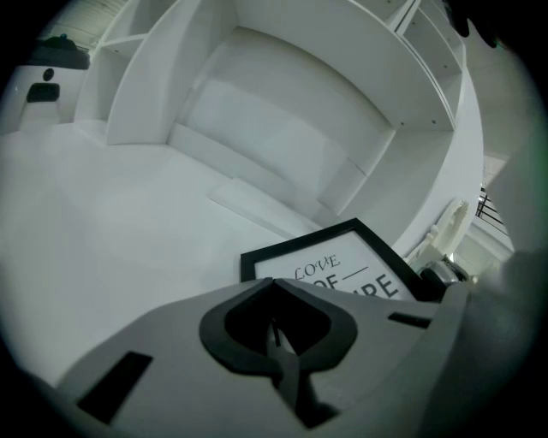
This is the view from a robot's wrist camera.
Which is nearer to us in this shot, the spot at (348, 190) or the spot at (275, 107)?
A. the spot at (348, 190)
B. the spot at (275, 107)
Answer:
B
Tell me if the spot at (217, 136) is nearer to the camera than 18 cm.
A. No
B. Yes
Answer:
A
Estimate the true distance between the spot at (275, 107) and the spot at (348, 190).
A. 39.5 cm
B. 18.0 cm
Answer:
A
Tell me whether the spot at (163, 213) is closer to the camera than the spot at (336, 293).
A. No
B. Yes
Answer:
A
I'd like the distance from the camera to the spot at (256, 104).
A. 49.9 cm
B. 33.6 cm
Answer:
B
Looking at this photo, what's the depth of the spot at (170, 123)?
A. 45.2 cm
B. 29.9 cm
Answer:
B
